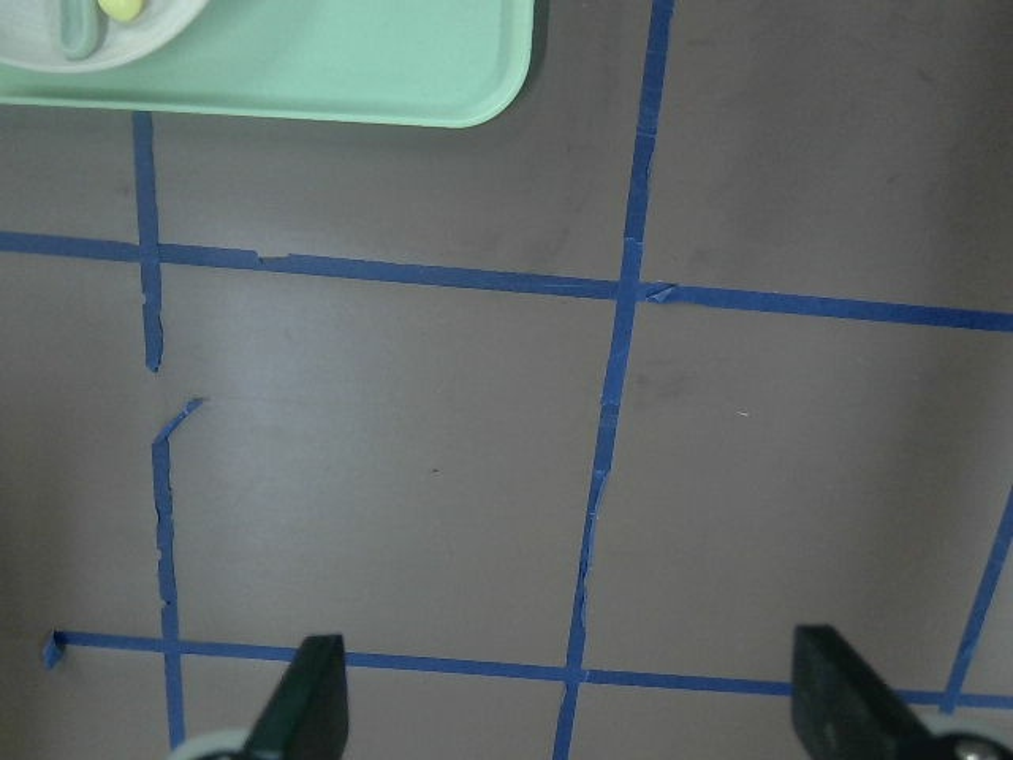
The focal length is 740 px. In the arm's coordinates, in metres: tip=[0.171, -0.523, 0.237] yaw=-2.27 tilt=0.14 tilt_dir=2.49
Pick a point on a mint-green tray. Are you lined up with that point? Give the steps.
Mint-green tray: pixel (385, 62)
Where the gripper would land: (532, 384)
Gap right in the image ≈ -0.066 m
Gap up in the image ≈ 0.160 m
Image right, in the arm's axes = (cos(yaw), sin(yaw)) = (cos(-2.27), sin(-2.27)) = (-0.644, -0.765)
Image up, in the arm's axes = (-sin(yaw), cos(yaw)) = (0.765, -0.644)
Move = gap right × image right + gap up × image up = -0.066 × (-0.644, -0.765) + 0.160 × (0.765, -0.644) = (0.165, -0.053) m
New position = tip + move = (0.171, -0.523) + (0.165, -0.053) = (0.336, -0.576) m
Length of the move = √(0.165² + (-0.053)²) = 0.173 m
Lined up (within 0.02 m)? 0.173 ≥ 0.02, so no
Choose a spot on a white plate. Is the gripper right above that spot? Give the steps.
White plate: pixel (22, 48)
Where the gripper would land: (532, 384)
Gap right in the image ≈ -0.235 m
Gap up in the image ≈ 0.171 m
Image right, in the arm's axes = (cos(yaw), sin(yaw)) = (cos(-2.27), sin(-2.27)) = (-0.644, -0.765)
Image up, in the arm's axes = (-sin(yaw), cos(yaw)) = (0.765, -0.644)
Move = gap right × image right + gap up × image up = -0.235 × (-0.644, -0.765) + 0.171 × (0.765, -0.644) = (0.282, 0.070) m
New position = tip + move = (0.171, -0.523) + (0.282, 0.070) = (0.453, -0.453) m
Length of the move = √(0.282² + 0.070²) = 0.291 m
Lined up (within 0.02 m)? 0.291 ≥ 0.02, so no
